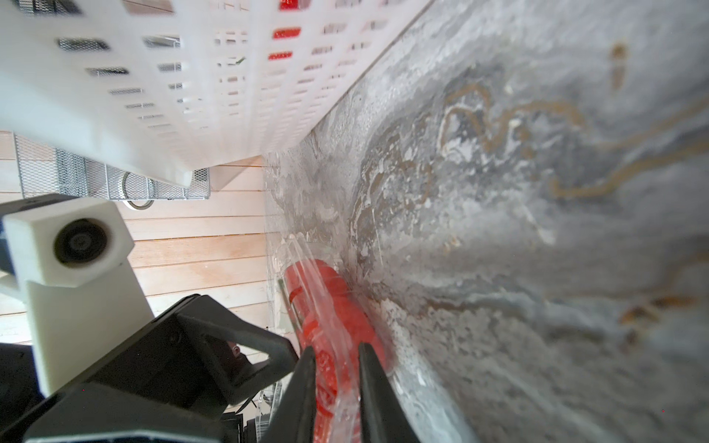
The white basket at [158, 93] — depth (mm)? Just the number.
84
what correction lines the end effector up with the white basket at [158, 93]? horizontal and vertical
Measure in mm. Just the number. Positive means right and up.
-62, 86
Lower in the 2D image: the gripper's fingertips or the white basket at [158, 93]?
the gripper's fingertips
